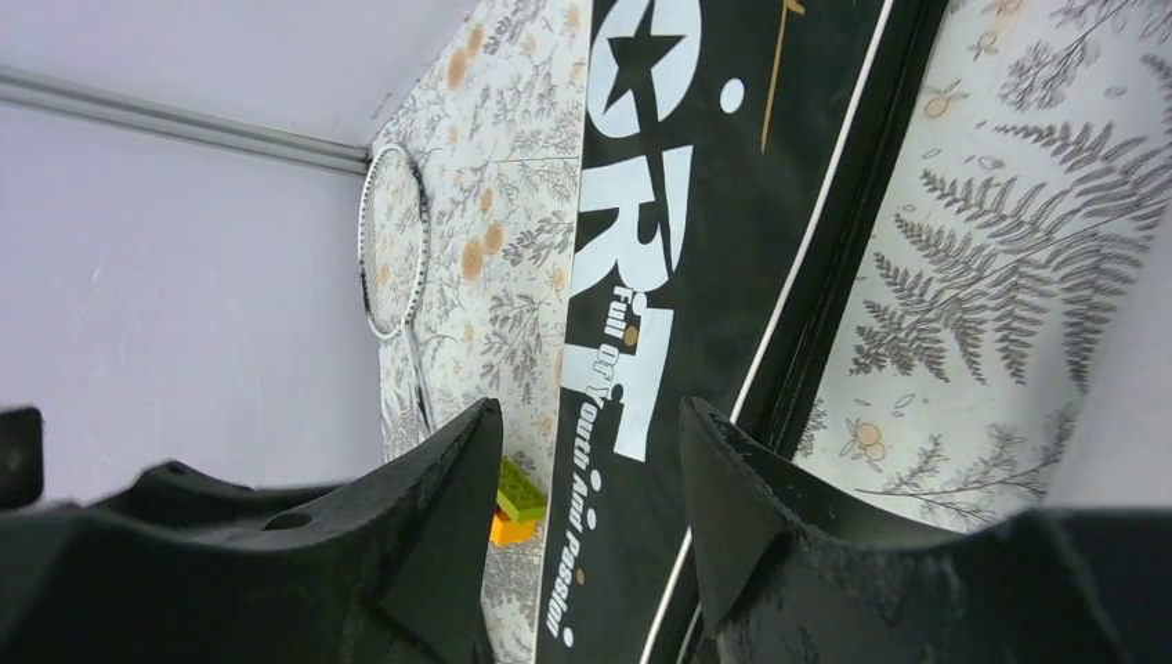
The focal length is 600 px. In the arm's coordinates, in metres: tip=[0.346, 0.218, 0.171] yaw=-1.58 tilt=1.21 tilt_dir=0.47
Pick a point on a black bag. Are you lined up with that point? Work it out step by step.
Black bag: at (751, 93)
Where the gripper would land if lowered straight down: (893, 407)
Offset right in the image ≈ -0.047 m
Offset up in the image ≈ 0.152 m
Image right, in the arm's axes = (cos(yaw), sin(yaw)) = (cos(-1.58), sin(-1.58)) = (-0.009, -1.000)
Image up, in the arm's axes = (-sin(yaw), cos(yaw)) = (1.000, -0.009)
Move = offset right × image right + offset up × image up = -0.047 × (-0.009, -1.000) + 0.152 × (1.000, -0.009) = (0.152, 0.046) m
New position = tip + move = (0.346, 0.218) + (0.152, 0.046) = (0.498, 0.264) m
Length of the move = √(0.152² + 0.046²) = 0.159 m
Lined up (within 0.02 m)? 0.159 ≥ 0.02, so no
